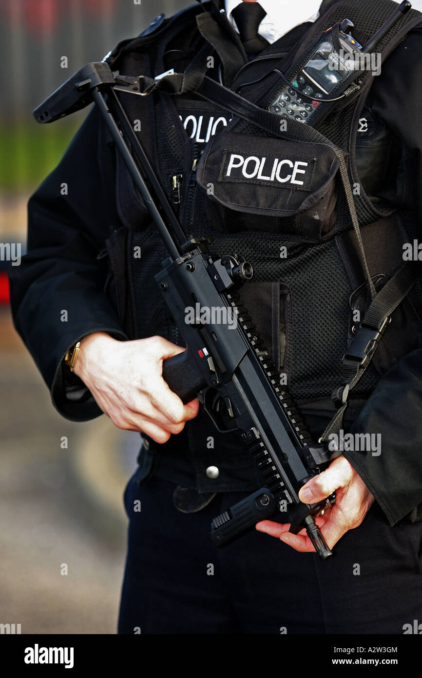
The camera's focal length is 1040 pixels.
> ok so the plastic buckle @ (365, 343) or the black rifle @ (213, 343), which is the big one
the black rifle
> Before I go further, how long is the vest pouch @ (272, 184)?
16.0 cm
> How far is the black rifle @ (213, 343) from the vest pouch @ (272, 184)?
19.9 cm
